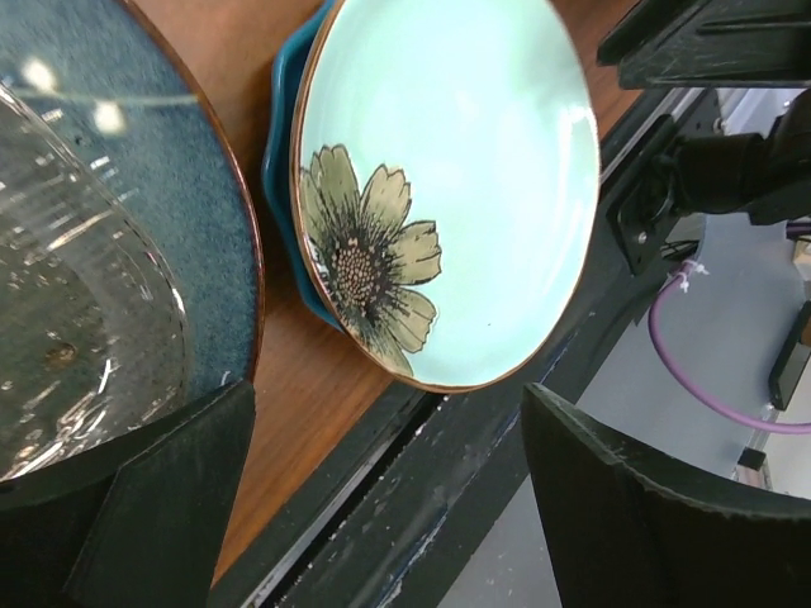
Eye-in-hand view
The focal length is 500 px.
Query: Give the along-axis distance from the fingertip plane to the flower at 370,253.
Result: Close to 79 mm.
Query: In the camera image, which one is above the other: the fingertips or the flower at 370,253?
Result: The flower at 370,253 appears above the fingertips in the camera image.
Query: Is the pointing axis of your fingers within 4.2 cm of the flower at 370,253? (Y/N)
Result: Y
